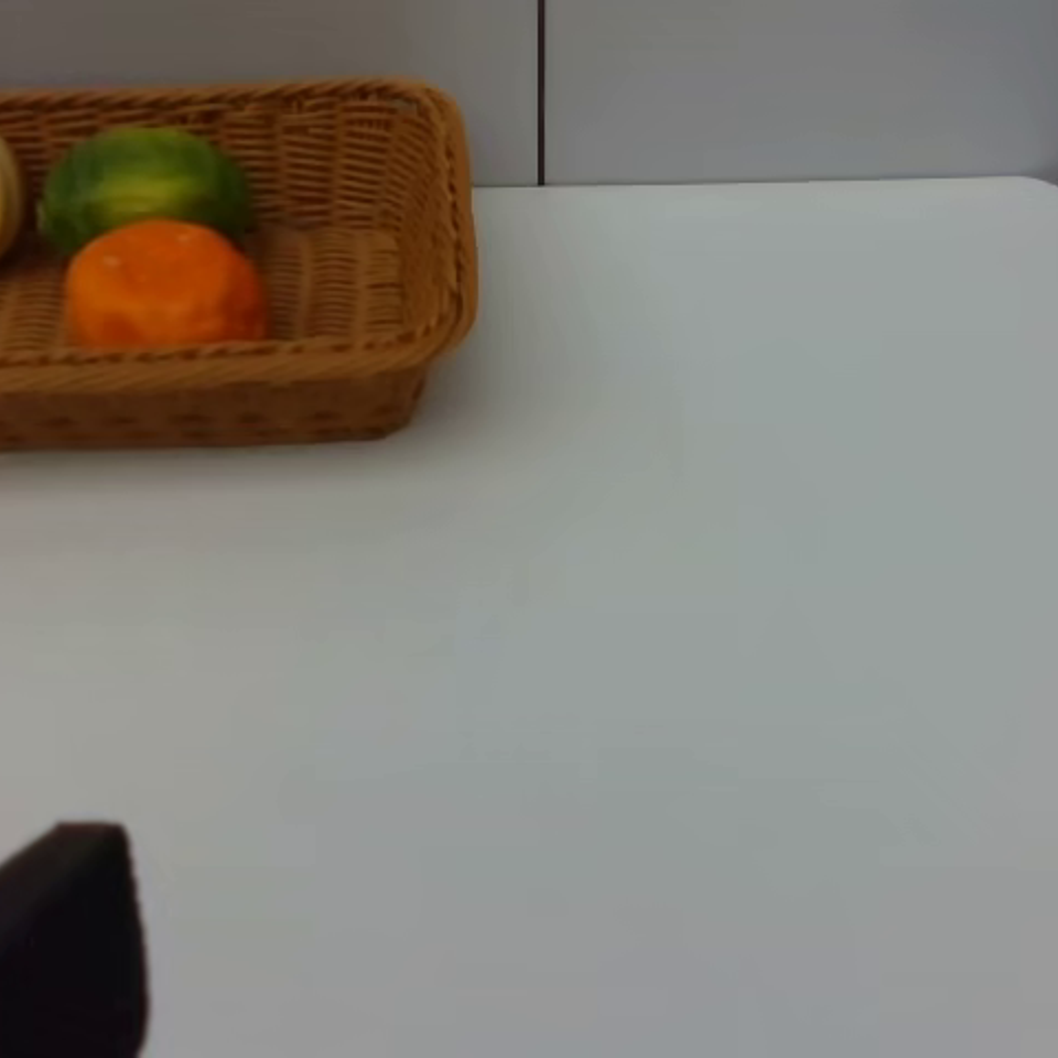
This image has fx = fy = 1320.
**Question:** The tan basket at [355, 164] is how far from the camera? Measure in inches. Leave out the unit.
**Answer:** 24.2

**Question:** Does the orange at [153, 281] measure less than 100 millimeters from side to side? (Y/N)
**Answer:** Y

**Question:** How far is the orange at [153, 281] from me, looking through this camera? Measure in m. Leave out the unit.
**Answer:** 0.504

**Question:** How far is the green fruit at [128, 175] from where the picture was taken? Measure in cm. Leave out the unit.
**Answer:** 54.4

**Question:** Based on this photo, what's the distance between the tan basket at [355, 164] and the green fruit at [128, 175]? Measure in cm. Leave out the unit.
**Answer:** 10.9

